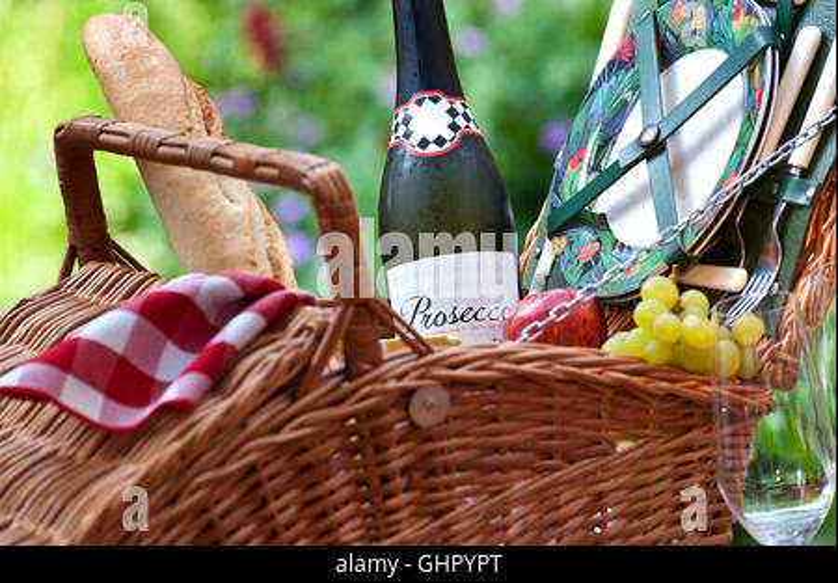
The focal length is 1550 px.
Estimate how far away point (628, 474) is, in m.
0.92
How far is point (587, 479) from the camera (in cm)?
90.7
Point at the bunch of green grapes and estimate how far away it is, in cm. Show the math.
Pixel: (688, 334)
Edges: (634, 319), (756, 352)
Apparent span = sqrt((756 - 634)^2 + (352 - 319)^2) = 126 px
Actual span: about 7.5 cm
Depth = focal length * actual span / apparent span = 1550 * 7.5 / 126 = 92.3 cm
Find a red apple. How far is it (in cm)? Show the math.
Pixel: (563, 330)
Edges: (511, 315), (608, 326)
Apparent span = sqrt((608 - 511)^2 + (326 - 315)^2) = 98 px
Actual span: about 6.8 cm
Depth = focal length * actual span / apparent span = 1550 * 6.8 / 98 = 107.6 cm
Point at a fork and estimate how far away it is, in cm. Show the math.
Pixel: (796, 161)
Edges: (751, 310), (818, 30)
Apparent span = sqrt((818 - 751)^2 + (310 - 30)^2) = 288 px
Actual span: about 18.8 cm
Depth = focal length * actual span / apparent span = 1550 * 18.8 / 288 = 101.2 cm
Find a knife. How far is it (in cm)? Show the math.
Pixel: (768, 148)
Edges: (712, 287), (816, 27)
Apparent span = sqrt((816 - 712)^2 + (287 - 27)^2) = 280 px
Actual span: about 18.5 cm
Depth = focal length * actual span / apparent span = 1550 * 18.5 / 280 = 102.4 cm
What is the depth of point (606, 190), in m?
1.17
